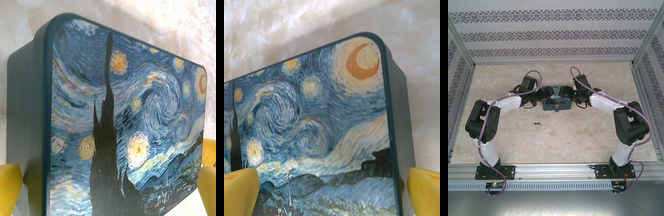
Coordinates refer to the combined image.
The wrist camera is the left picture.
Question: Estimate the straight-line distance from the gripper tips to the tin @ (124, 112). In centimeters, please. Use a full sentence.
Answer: The gap from the gripper tips to the tin @ (124, 112) is around 3.4 centimeters.

